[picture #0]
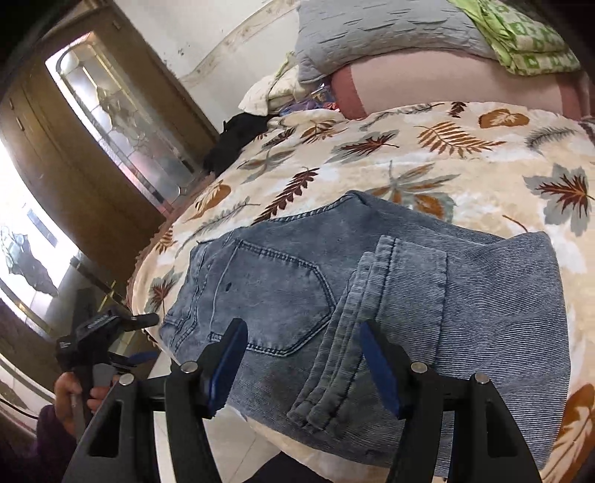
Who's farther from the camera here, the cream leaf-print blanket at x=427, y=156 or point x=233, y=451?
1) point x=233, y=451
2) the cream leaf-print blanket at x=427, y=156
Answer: 1
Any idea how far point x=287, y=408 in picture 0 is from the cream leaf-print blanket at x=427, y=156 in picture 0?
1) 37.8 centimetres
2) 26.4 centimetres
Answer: 1
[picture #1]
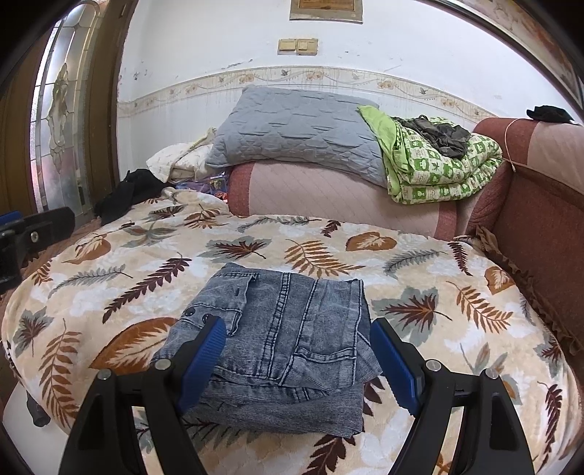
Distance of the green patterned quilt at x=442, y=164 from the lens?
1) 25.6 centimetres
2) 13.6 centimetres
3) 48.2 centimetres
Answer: 3
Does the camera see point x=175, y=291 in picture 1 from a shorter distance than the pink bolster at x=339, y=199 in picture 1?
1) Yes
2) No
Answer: 1
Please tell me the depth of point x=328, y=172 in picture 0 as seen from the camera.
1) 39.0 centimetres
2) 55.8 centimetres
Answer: 1
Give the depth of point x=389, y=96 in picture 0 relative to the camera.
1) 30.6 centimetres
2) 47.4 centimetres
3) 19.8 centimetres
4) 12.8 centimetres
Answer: 2
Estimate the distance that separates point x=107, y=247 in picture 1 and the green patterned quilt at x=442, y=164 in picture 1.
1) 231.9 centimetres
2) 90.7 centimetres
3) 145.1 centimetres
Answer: 2
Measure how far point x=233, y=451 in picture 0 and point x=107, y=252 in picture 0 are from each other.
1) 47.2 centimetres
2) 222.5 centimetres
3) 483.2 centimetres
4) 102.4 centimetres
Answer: 4
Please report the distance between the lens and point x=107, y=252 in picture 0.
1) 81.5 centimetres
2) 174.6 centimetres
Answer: 1
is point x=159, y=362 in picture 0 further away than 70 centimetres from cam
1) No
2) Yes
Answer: 2
